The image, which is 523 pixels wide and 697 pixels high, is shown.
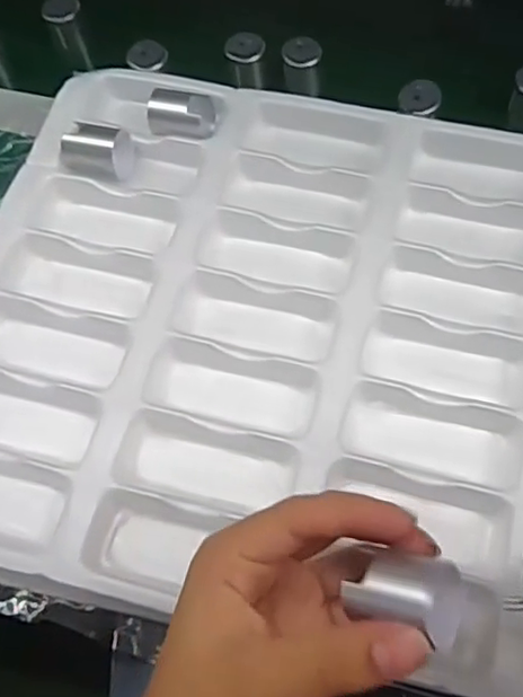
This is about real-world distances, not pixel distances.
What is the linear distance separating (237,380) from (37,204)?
6.80 inches

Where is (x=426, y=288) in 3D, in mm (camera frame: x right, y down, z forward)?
(99, -36, 404)

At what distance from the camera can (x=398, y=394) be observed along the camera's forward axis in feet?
1.21

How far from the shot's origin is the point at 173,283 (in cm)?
40.3

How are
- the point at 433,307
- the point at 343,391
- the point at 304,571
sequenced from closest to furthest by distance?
the point at 304,571 → the point at 343,391 → the point at 433,307

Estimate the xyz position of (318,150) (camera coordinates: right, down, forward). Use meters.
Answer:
(0.037, -0.128, 0.442)

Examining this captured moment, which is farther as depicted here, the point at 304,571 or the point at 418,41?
the point at 418,41

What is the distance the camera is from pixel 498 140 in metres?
0.42

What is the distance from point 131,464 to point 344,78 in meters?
0.93

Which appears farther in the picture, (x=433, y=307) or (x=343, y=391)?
(x=433, y=307)

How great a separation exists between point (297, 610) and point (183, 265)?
0.21 m

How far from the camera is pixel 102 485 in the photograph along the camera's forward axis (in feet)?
1.16

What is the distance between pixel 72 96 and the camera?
46.6cm

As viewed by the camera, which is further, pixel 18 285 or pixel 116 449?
pixel 18 285

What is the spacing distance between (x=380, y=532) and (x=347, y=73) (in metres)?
1.02

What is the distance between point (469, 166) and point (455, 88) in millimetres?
716

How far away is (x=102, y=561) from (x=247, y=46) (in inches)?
14.87

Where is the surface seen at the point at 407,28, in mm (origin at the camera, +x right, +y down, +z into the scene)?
(230, -502, 1060)

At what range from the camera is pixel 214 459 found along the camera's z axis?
37.3 cm

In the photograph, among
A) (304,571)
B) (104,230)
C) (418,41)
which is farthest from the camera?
(418,41)

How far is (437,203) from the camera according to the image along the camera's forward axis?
16.50 inches

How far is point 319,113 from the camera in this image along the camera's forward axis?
44.6 centimetres

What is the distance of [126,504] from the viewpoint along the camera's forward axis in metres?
0.36
